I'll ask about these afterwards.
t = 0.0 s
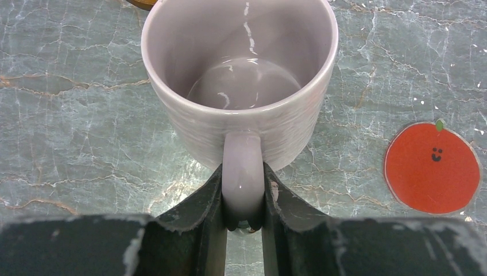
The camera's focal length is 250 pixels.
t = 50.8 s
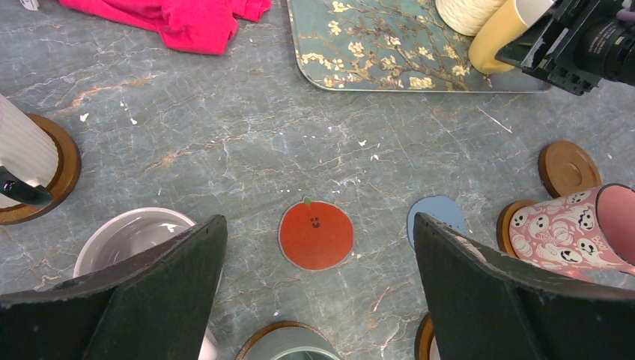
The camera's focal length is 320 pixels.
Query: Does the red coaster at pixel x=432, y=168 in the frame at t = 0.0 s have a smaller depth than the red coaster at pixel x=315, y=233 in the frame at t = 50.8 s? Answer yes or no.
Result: yes
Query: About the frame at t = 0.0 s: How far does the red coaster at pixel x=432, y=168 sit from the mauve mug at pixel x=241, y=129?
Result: about 0.198 m
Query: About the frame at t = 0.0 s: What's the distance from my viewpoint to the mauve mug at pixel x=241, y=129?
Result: about 0.116 m
